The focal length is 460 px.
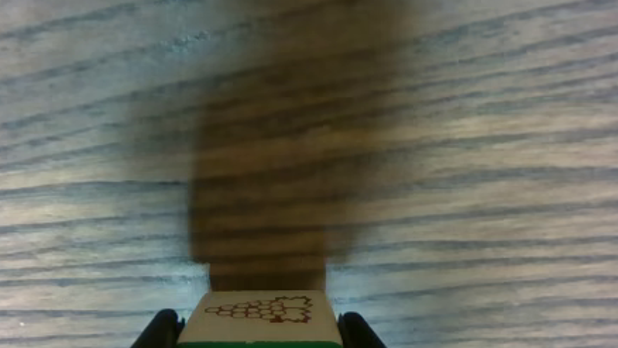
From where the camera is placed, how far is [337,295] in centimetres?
11.4

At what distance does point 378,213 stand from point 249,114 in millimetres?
37

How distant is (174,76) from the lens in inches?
3.48

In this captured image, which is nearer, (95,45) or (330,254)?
(95,45)

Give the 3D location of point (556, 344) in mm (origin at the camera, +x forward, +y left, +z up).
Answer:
(124, -64, -45)

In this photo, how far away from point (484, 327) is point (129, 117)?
0.100 metres

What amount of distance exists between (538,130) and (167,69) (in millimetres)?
77

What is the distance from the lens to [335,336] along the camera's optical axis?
0.266ft

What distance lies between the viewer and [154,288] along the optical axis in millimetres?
110

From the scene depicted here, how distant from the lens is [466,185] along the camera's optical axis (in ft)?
0.337

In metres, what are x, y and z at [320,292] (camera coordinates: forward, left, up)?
(0.110, -0.003, -0.028)

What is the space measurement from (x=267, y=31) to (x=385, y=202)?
0.045 metres

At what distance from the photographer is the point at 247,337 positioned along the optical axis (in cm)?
7.9

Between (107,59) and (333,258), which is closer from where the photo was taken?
(107,59)

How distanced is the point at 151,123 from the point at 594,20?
0.088 m

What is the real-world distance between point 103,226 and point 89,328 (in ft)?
0.106

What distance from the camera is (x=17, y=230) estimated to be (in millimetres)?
101

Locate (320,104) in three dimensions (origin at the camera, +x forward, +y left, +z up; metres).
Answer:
(0.093, -0.002, 0.014)

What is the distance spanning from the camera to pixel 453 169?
10.1 cm

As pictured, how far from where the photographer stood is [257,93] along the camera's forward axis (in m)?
0.091

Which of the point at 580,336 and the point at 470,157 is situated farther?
the point at 580,336
